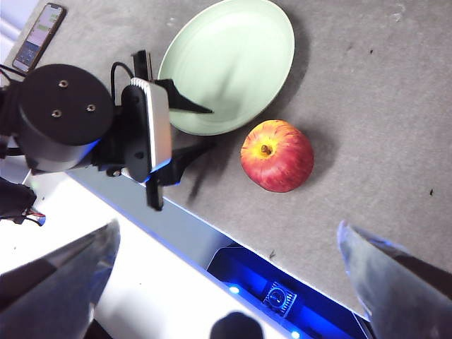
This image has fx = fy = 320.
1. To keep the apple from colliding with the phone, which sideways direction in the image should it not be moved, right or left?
left
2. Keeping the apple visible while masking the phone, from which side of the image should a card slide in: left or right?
left
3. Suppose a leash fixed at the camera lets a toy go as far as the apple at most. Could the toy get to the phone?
no
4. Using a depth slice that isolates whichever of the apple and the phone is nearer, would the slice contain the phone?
no
